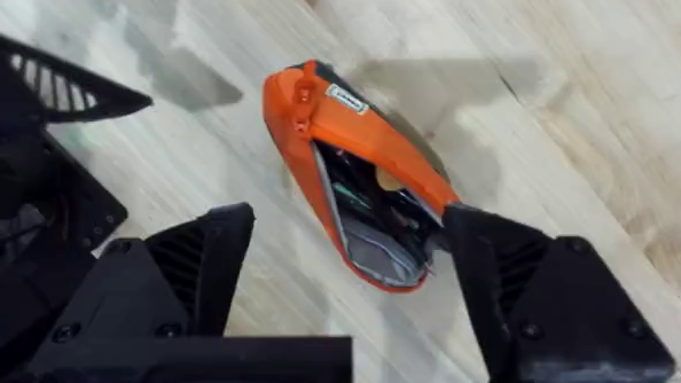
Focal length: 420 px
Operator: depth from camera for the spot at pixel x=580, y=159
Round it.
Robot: 40 centimetres
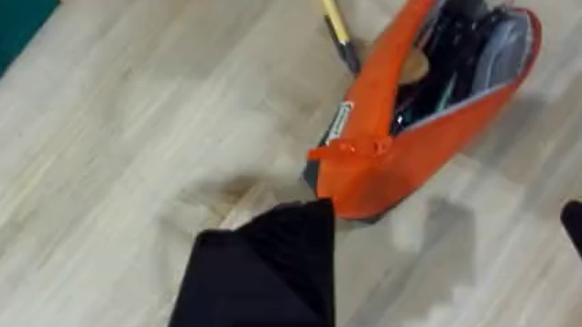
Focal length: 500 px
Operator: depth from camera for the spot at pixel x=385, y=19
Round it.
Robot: 46 centimetres
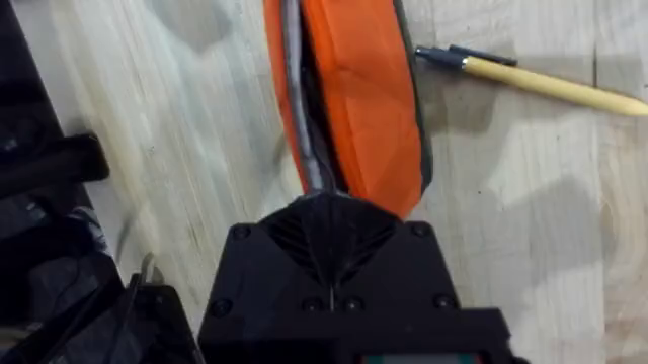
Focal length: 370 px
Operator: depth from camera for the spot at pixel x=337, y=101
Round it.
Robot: 18 centimetres
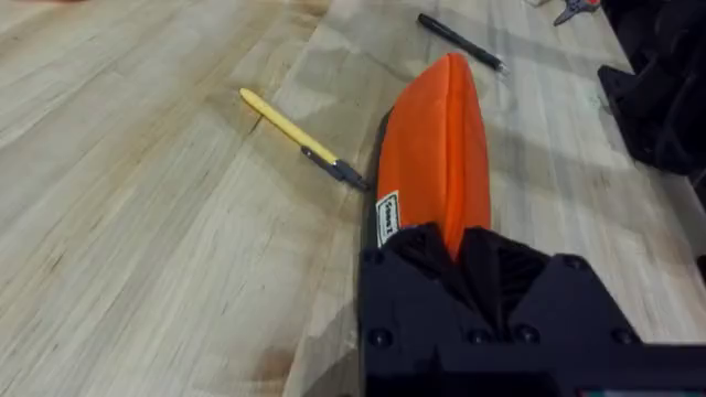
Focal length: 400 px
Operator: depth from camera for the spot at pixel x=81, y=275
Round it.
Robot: 23 centimetres
